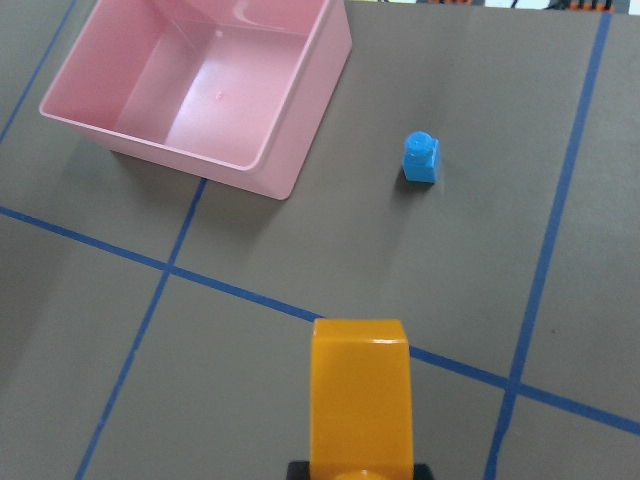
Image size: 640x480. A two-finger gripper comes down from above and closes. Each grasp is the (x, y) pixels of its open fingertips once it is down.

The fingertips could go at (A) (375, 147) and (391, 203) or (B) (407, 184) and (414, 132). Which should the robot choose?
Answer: B

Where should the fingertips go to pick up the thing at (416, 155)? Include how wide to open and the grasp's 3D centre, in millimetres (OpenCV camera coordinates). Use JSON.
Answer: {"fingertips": [[395, 158], [447, 160]], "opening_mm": 53, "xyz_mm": [103, -82, 475]}

